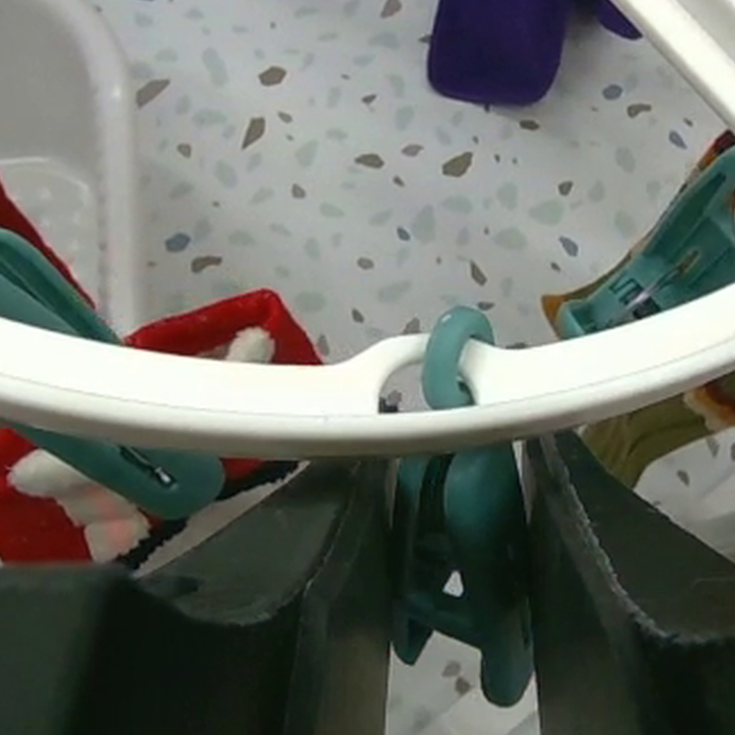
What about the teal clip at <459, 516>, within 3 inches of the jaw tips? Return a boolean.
true
